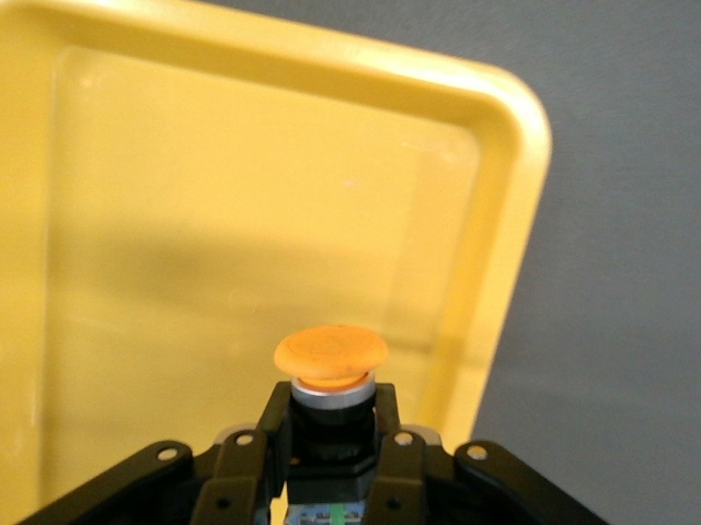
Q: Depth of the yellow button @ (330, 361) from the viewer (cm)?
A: about 13.5 centimetres
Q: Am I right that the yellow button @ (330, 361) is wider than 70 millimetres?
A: no
